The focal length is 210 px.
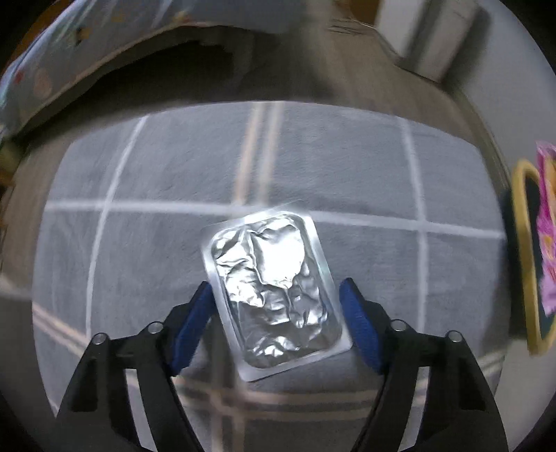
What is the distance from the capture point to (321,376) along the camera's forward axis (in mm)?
104

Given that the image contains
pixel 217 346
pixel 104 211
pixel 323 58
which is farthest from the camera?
pixel 323 58

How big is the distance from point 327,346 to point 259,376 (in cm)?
4.3

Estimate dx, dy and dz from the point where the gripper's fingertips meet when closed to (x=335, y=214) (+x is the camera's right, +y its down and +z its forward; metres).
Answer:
(0.037, -0.044, 0.002)

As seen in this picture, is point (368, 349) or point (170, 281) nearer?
point (368, 349)

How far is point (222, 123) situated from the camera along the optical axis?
153 mm

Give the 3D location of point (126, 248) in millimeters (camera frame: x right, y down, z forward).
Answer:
(-110, 13, 126)

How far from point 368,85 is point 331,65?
14.2 centimetres

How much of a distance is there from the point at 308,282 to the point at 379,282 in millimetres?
47

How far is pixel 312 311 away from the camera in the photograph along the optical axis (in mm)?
111

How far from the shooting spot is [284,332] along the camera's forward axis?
10.8 cm

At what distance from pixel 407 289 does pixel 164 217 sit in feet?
0.557

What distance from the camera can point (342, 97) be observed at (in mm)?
476

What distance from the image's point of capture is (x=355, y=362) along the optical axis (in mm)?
106

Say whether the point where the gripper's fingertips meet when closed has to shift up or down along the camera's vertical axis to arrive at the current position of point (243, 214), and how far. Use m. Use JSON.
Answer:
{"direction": "up", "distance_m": 0.044}

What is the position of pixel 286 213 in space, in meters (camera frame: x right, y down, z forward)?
(0.005, -0.010, 0.130)

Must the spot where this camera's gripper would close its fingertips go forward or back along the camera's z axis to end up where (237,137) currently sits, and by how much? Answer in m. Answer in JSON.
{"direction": "forward", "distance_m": 0.019}

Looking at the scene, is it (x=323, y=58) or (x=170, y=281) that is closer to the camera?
(x=170, y=281)

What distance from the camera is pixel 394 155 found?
0.146m

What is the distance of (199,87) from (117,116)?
298mm

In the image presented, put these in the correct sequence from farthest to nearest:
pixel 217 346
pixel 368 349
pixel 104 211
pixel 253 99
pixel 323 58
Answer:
pixel 323 58 → pixel 253 99 → pixel 104 211 → pixel 217 346 → pixel 368 349

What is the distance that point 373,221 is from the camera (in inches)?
5.16

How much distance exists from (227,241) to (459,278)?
0.564 feet

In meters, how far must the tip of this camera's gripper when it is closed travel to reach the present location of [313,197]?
0.060

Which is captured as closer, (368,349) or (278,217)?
(368,349)

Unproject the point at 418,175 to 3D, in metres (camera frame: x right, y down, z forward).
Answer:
(0.111, -0.043, 0.141)

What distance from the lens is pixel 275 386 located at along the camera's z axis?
10.3cm
